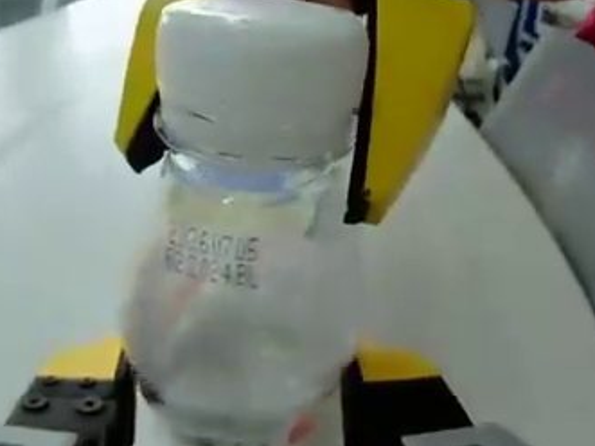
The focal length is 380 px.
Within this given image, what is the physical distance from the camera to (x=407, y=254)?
282 mm

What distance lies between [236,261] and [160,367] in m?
0.03

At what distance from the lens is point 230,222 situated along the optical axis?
0.220 feet

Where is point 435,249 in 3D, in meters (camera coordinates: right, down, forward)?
(0.111, 0.022, 0.291)

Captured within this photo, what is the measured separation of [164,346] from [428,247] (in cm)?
25.3

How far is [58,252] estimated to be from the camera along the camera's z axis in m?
0.23

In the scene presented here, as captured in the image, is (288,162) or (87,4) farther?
(87,4)

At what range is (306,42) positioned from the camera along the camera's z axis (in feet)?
0.18

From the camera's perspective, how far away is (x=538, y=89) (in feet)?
1.34

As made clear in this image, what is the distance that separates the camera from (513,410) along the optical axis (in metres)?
0.18

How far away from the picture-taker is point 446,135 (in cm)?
47.1

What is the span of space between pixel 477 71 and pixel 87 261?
2.09m

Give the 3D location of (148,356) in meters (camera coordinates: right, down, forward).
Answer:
(-0.033, 0.032, 0.079)

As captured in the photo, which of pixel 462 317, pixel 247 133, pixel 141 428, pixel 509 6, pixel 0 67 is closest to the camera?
pixel 247 133

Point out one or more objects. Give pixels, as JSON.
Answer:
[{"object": "clear plastic bottle", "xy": [238, 356]}]

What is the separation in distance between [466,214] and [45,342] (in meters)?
0.35

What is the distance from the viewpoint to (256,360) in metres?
0.07

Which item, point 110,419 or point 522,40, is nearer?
point 110,419
